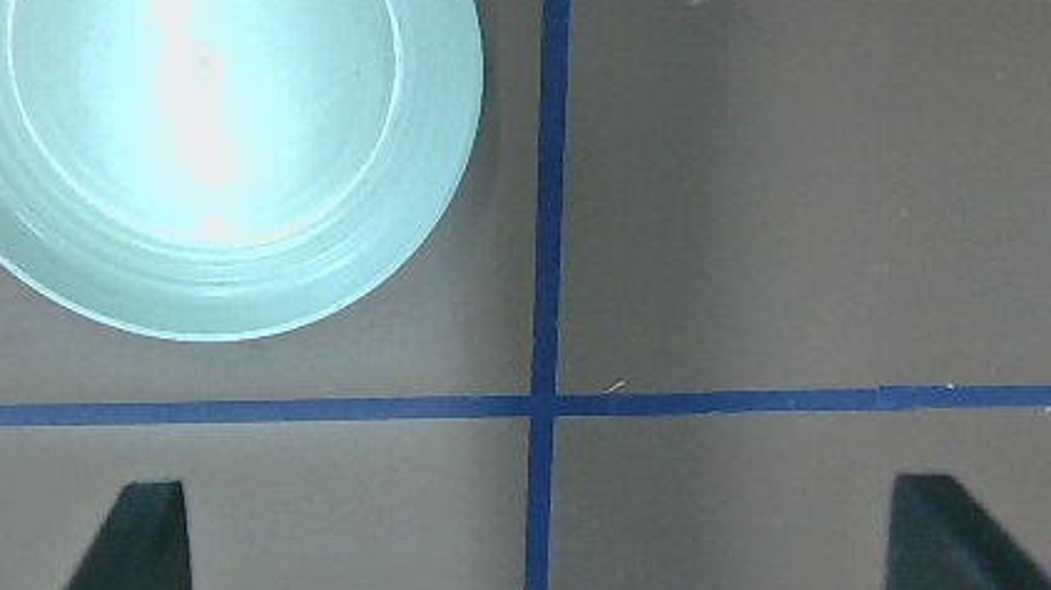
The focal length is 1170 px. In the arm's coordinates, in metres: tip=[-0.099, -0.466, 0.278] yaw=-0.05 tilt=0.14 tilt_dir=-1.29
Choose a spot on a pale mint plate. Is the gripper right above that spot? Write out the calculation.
Pale mint plate: pixel (193, 48)
Going straight down, the gripper lands at: (467, 81)
Gap right in the image ~ -0.096 m
Gap up in the image ~ 0.012 m
Image right, in the arm's axes = (cos(yaw), sin(yaw)) = (cos(-0.05), sin(-0.05)) = (0.999, -0.050)
Image up, in the arm's axes = (-sin(yaw), cos(yaw)) = (0.050, 0.999)
Move = gap right * image right + gap up * image up = -0.096 * (0.999, -0.050) + 0.012 * (0.050, 0.999) = (-0.095, 0.017) m
Goal = tip + move = (-0.099, -0.466) + (-0.095, 0.017) = (-0.194, -0.449) m
Distance to move = sqrt((-0.095)**2 + 0.017**2) = 0.097 m
Lined up (within 0.02 m)? 0.097 >= 0.02, so no
